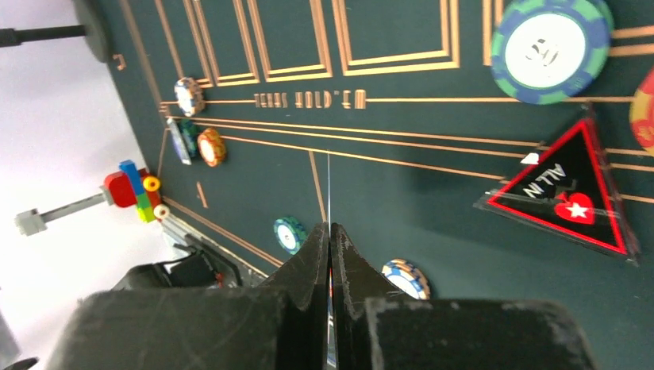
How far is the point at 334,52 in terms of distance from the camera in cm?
22.2

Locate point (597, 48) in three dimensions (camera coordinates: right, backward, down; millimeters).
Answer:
(93, -116, -47)

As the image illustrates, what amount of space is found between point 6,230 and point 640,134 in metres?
0.880

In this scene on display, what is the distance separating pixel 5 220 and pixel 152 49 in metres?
0.475

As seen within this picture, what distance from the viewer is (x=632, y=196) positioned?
0.134 m

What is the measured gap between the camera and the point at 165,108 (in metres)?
0.498

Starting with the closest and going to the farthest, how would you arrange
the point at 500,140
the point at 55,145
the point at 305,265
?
the point at 305,265 < the point at 500,140 < the point at 55,145

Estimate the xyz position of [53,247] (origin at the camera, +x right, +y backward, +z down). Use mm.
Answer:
(-548, -691, 125)

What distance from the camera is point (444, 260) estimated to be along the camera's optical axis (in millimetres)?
220

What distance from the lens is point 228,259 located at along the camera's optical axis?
1.793ft

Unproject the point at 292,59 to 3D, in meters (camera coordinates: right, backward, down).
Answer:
(-0.025, -0.255, -0.093)

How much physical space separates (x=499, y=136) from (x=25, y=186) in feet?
2.644

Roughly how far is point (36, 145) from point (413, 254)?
2.414 ft

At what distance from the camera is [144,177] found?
678 millimetres

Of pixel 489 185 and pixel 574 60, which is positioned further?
pixel 489 185

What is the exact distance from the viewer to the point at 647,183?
0.425 feet

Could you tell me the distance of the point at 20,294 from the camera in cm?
66.9

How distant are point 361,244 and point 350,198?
0.041 meters

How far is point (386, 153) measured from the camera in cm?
22.3

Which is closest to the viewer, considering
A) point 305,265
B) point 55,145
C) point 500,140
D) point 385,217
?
point 305,265

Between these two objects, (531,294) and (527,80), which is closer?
(527,80)

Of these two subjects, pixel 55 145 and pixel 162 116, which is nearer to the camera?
pixel 162 116

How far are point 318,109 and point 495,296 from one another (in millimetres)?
170
